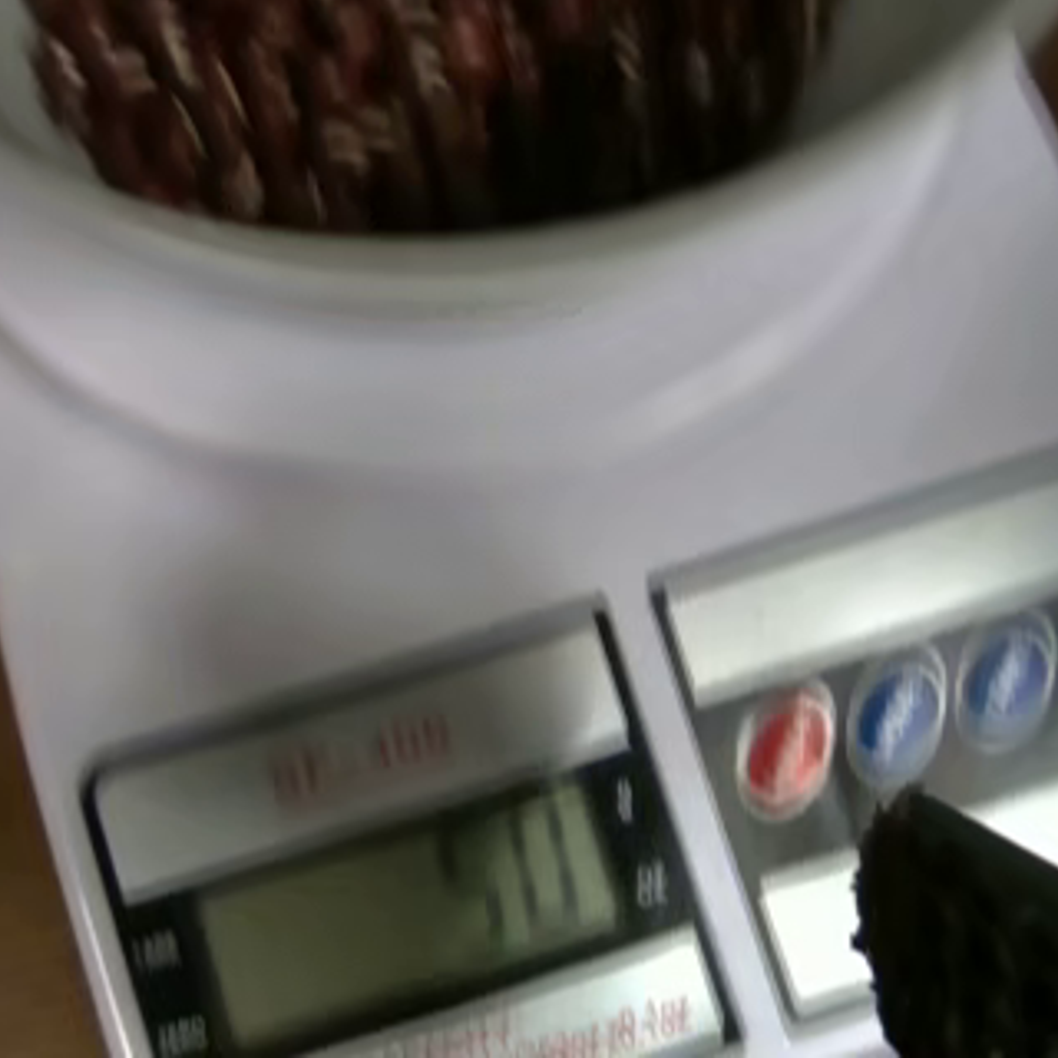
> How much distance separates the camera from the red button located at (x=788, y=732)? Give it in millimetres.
132 mm
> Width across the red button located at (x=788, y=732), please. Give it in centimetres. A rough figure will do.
1 cm
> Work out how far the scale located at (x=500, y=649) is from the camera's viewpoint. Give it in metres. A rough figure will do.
0.13 m
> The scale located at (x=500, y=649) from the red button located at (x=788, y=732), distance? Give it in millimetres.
37 mm
